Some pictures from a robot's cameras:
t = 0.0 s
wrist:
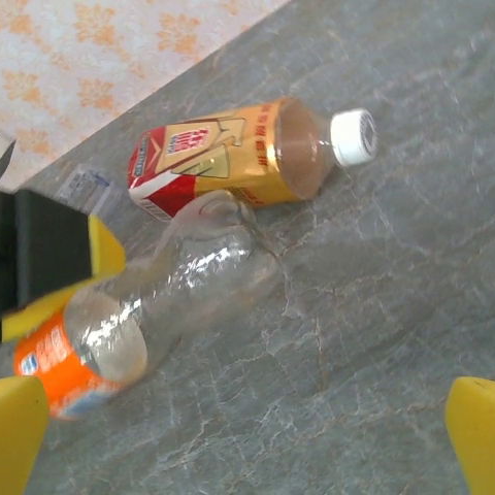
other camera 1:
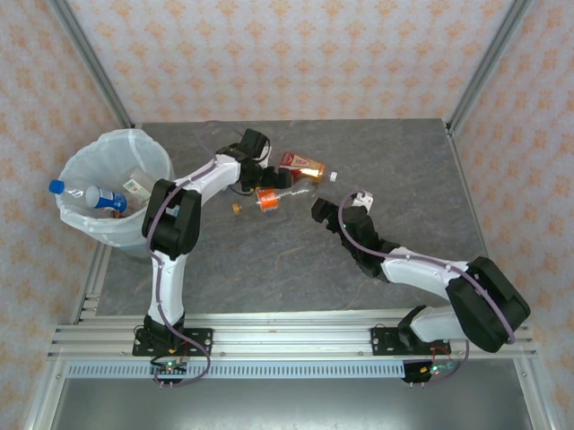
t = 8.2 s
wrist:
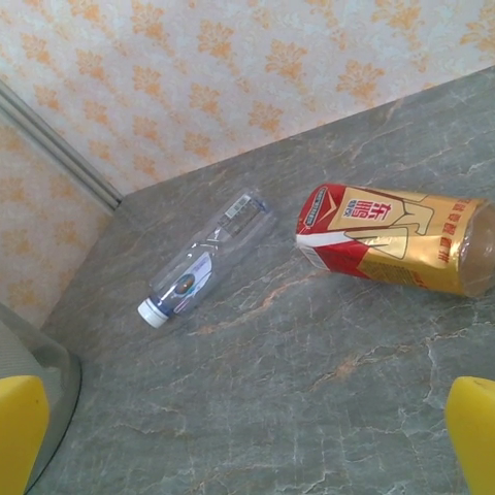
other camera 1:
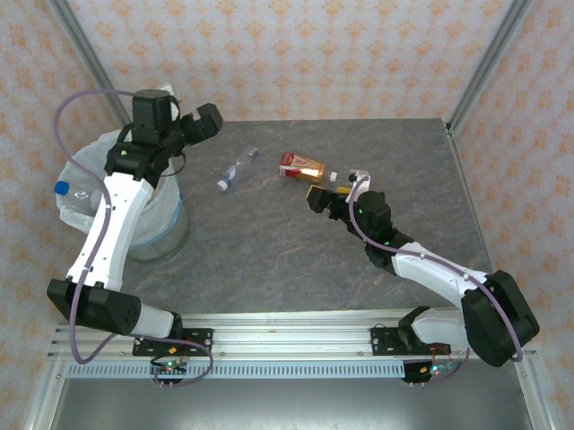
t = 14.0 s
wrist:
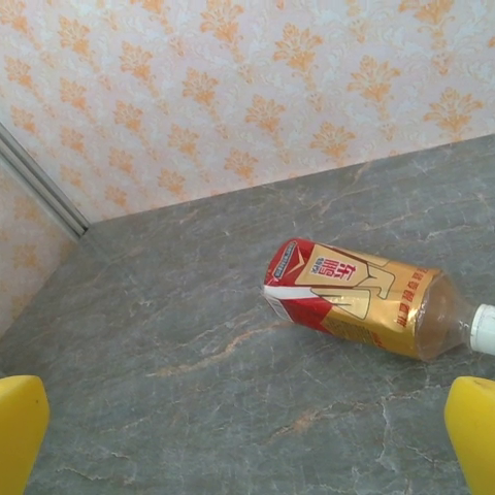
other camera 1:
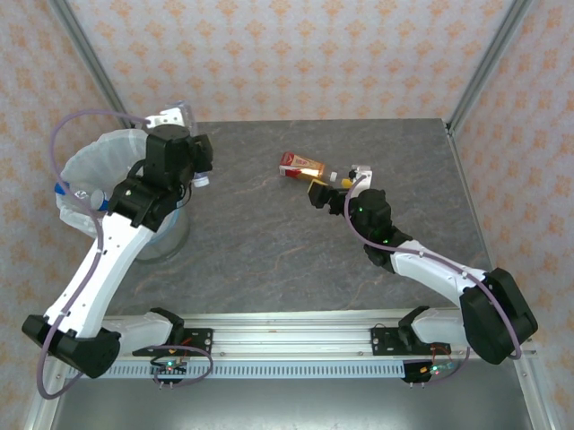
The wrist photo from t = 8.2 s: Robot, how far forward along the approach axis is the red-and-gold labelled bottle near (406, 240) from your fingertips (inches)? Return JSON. {"answer_in": 6.8}
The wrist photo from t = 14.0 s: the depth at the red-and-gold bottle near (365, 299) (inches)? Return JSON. {"answer_in": 11.2}
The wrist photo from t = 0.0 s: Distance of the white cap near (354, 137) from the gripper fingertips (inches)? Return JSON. {"answer_in": 6.6}
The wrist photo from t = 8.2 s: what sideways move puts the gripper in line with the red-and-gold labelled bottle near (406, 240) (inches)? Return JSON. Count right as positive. {"right_in": 4.2}
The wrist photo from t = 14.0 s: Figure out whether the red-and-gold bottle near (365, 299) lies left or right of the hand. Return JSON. {"answer": "right"}
